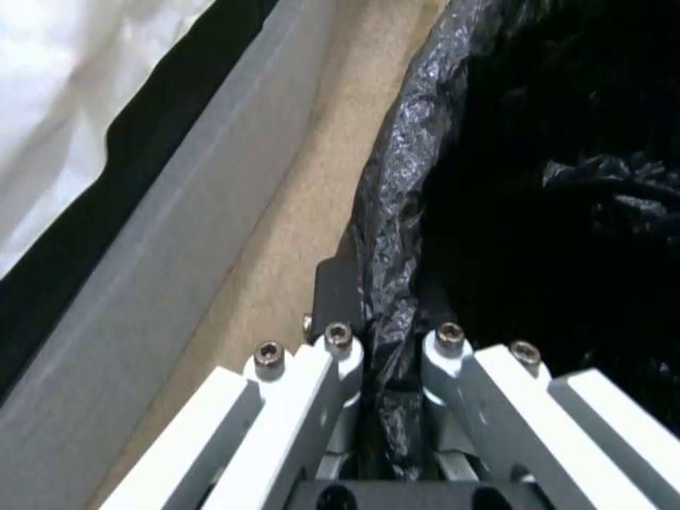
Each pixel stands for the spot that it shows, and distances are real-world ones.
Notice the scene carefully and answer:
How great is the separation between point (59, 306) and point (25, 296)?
0.116 feet

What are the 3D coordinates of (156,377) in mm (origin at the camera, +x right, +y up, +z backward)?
(-239, -123, -454)

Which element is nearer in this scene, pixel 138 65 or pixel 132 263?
pixel 138 65

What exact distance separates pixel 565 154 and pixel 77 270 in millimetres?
396

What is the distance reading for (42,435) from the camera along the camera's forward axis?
1.057ft

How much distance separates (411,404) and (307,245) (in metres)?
0.481

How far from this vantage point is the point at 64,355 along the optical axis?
1.050 ft

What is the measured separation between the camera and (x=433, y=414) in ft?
0.306

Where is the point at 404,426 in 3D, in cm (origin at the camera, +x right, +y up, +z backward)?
(1.7, -3.4, -9.1)

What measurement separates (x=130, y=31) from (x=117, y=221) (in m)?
0.153

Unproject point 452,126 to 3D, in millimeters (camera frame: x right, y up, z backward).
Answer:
(37, 31, -112)

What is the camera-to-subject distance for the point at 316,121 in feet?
2.334

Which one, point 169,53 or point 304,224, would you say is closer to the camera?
point 169,53

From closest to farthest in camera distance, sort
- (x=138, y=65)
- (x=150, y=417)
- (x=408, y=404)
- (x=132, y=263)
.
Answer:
(x=408, y=404) < (x=138, y=65) < (x=132, y=263) < (x=150, y=417)

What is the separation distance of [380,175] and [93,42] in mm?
245

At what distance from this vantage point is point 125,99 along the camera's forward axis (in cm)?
30.4

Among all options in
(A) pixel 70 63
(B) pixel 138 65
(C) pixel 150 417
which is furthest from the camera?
(C) pixel 150 417

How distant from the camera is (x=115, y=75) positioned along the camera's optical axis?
0.274 m

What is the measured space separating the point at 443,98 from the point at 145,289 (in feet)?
1.260

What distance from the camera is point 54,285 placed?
30.6 centimetres

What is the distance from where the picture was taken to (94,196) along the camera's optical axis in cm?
32.4

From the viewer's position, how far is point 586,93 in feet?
0.500

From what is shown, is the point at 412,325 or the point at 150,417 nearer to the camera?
the point at 412,325
